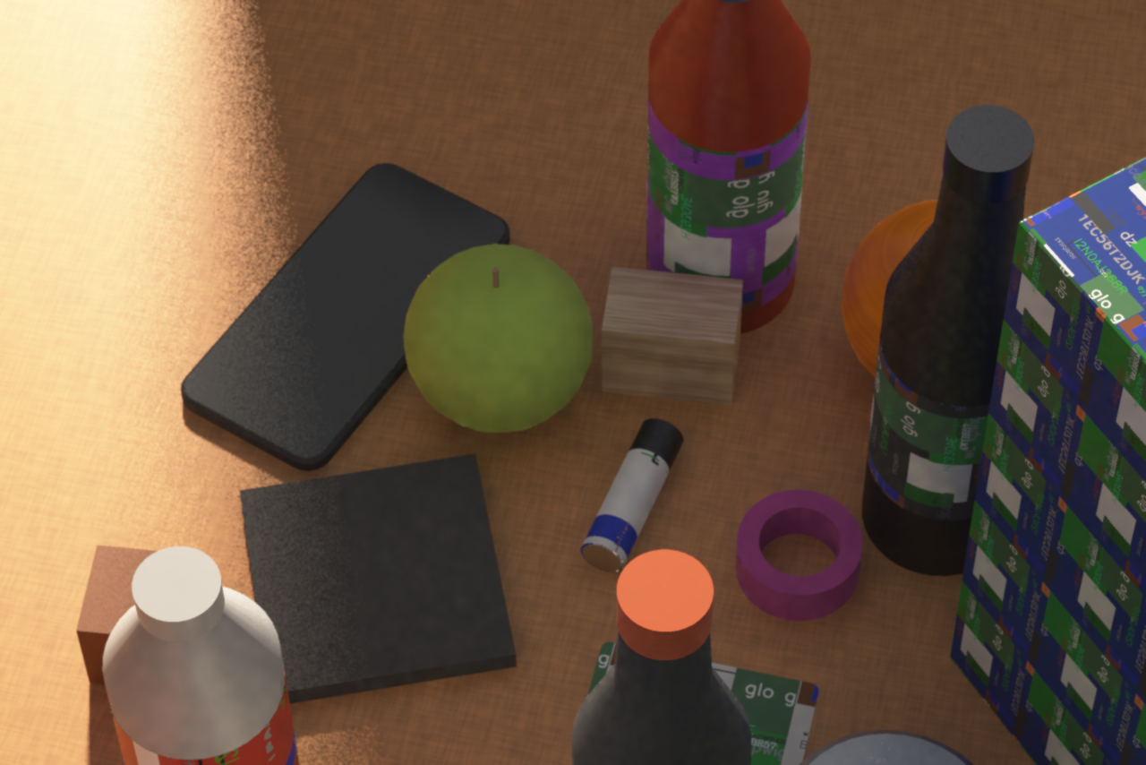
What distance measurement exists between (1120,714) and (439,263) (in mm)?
373

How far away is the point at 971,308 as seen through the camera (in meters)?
1.164

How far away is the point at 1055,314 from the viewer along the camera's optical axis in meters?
1.057

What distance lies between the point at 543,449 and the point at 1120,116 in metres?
0.305

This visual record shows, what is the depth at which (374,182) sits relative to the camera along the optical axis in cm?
140.0

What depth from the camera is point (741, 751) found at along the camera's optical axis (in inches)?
42.53

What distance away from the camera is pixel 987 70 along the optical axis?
4.739 ft

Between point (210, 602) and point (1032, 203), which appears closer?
point (210, 602)

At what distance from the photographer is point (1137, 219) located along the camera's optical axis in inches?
41.32

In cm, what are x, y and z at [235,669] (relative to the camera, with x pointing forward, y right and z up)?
(112.2, -11.5, -9.8)

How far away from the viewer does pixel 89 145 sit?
4.675 ft

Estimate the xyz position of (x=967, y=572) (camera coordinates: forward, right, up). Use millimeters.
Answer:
(1215, 146, -70)

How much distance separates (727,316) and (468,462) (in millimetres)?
119

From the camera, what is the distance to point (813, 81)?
144.2 cm

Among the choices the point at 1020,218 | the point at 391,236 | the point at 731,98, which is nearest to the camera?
the point at 1020,218

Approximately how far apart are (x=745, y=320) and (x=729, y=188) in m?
0.088

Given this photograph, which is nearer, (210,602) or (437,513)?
(210,602)

